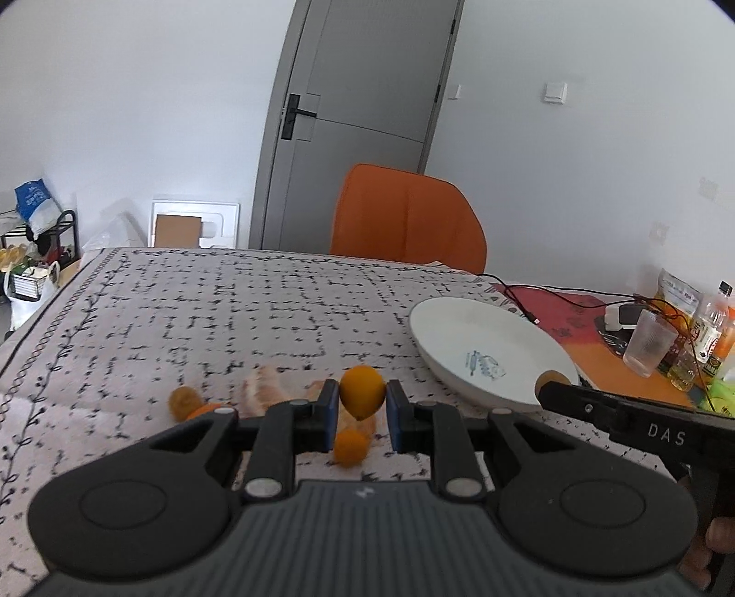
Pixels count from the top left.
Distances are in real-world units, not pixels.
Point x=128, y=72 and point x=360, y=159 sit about 132.4 cm from each other.
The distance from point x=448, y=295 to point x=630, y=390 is 34.6 cm.
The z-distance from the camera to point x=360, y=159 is 165.8 cm.
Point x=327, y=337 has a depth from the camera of 35.0 cm.
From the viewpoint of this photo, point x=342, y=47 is 132.8 cm away.
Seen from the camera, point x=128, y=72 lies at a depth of 104.9 cm.
